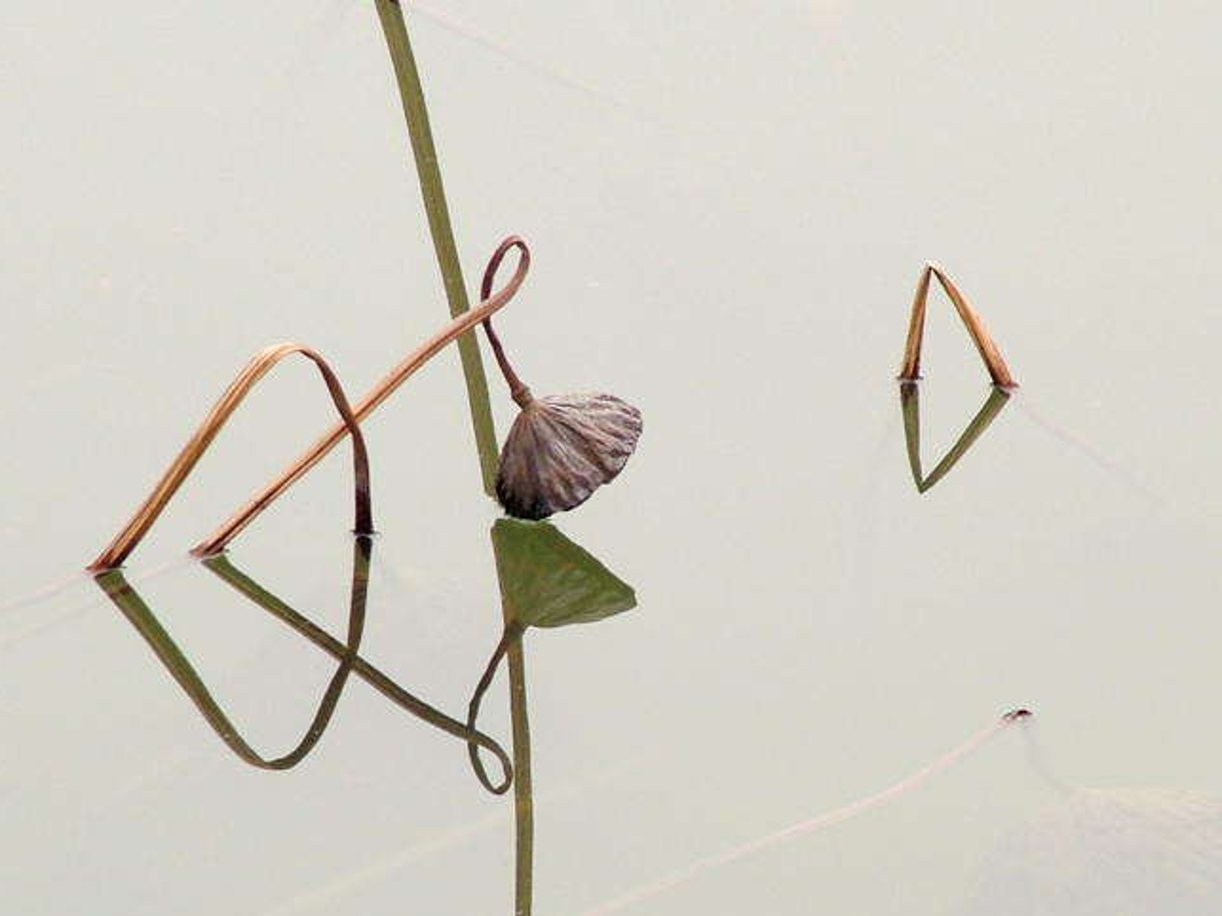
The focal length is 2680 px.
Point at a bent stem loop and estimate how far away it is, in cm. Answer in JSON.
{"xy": [369, 403], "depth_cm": 160.7}
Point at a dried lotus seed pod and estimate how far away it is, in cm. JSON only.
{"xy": [565, 453], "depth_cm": 157.8}
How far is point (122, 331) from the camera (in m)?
1.808
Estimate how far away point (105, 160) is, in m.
2.003
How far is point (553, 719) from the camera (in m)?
1.504
